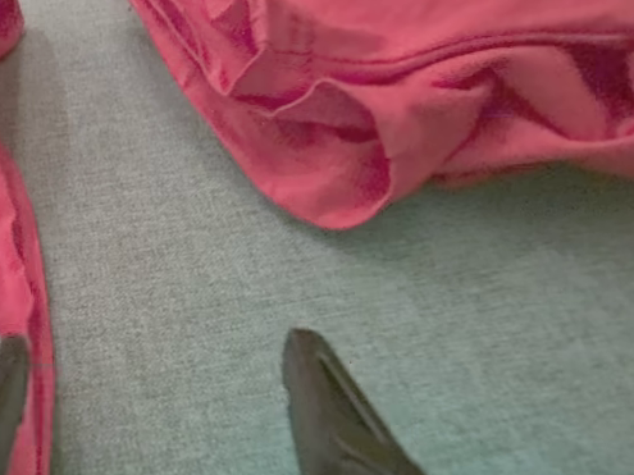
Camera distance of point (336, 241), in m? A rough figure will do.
Approximately 0.16 m
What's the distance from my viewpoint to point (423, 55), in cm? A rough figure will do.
Approximately 16 cm
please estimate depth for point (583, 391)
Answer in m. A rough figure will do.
Approximately 0.14 m
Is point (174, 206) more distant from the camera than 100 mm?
Yes
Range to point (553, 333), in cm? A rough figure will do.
Approximately 15 cm
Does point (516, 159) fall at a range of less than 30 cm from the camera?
Yes
